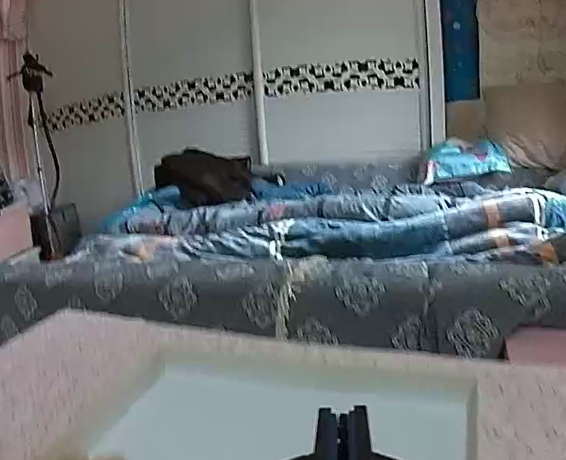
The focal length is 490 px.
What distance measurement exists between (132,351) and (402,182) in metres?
2.122

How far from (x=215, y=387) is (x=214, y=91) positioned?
2.724 metres

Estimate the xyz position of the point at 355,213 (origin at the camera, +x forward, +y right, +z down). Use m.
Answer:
(1.629, 0.242, -0.057)

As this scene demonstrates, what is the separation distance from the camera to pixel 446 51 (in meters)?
2.597

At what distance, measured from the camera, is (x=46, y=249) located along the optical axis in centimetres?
312.5

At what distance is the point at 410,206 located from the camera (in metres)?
1.570

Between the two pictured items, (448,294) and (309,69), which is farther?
(309,69)

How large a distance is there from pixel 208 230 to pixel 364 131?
1266 mm

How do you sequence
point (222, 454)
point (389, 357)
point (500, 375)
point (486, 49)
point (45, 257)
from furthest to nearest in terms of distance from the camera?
point (45, 257), point (486, 49), point (389, 357), point (500, 375), point (222, 454)

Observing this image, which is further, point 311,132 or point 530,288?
point 311,132

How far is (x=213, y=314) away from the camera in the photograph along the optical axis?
0.883 m

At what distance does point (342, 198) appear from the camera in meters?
1.711

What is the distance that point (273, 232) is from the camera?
1.622m

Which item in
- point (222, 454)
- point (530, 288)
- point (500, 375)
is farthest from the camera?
point (530, 288)

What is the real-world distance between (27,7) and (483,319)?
3.973 metres

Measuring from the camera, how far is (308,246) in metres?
1.485

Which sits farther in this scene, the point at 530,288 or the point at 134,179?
the point at 134,179

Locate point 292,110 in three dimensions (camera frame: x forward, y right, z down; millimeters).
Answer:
(2824, 49, -702)

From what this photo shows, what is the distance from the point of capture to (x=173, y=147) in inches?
124.16

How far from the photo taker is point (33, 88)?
2.777 m

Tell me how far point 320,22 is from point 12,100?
241.7cm

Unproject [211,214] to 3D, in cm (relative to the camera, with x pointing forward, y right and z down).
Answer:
(190.8, -27.9, -6.5)

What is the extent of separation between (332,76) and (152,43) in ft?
4.079
